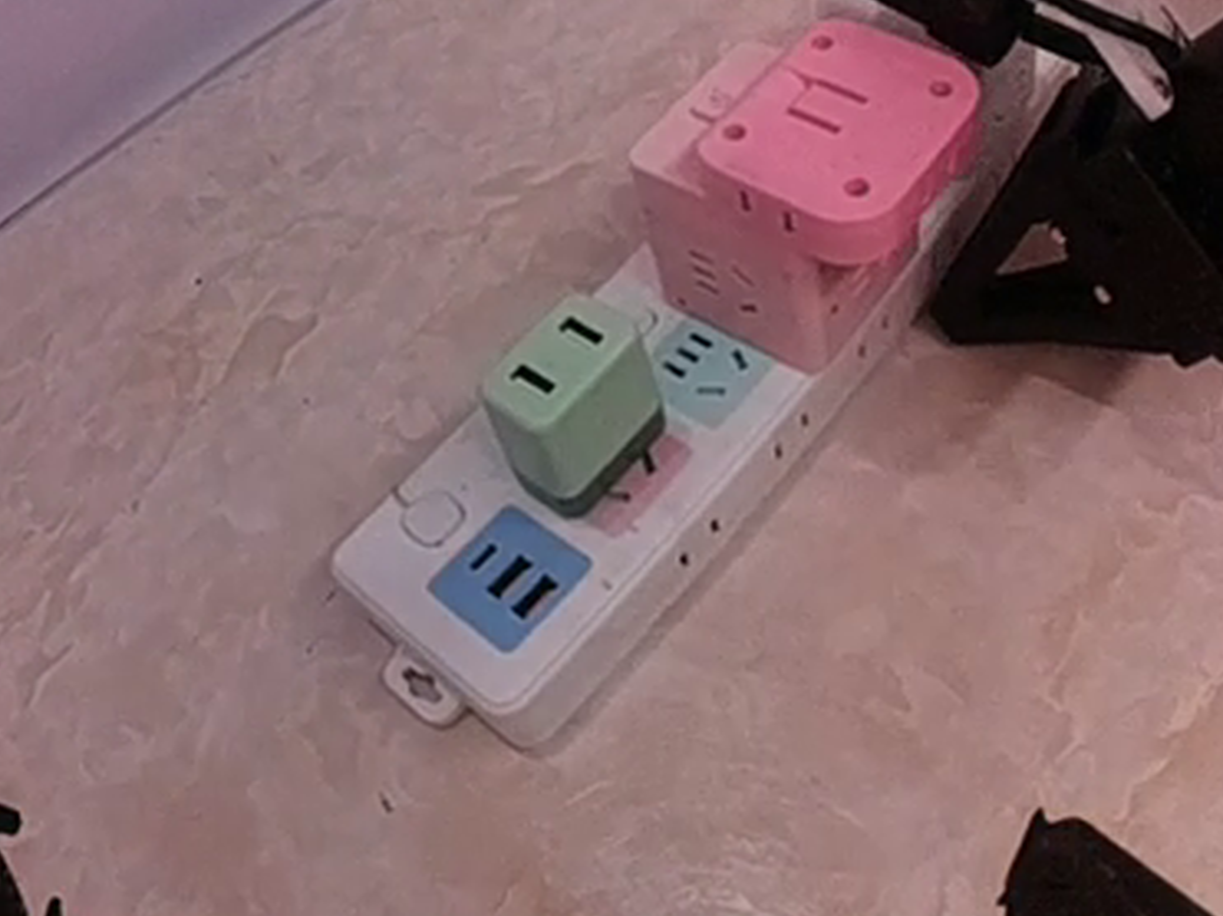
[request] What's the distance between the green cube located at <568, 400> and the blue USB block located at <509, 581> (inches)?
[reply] 2.2 in
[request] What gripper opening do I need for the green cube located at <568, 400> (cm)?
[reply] 4.8 cm
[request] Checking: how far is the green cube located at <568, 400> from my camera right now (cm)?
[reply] 28.0 cm
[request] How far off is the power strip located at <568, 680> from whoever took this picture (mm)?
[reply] 288 mm
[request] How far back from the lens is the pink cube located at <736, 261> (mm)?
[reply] 299 mm
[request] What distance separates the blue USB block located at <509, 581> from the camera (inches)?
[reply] 11.9 in
